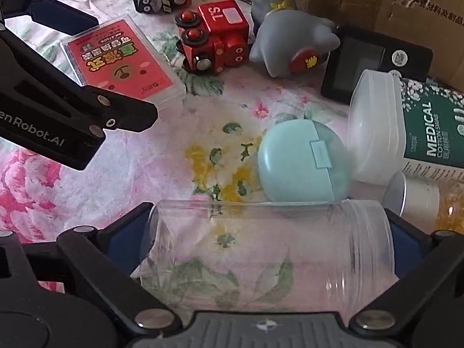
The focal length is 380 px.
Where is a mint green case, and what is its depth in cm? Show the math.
Position in the image: (304, 159)
Opposite edges: (257, 161), (351, 160)
Apparent span = √((351 − 257)² + (161 − 160)²) = 94 px
Physical span ≈ 5.1 cm
Distance = focal length × physical span / apparent span = 380 × 5.1 / 94 = 20.6 cm
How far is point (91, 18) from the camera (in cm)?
23.7
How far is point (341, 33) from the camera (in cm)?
23.9
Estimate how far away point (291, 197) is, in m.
0.19
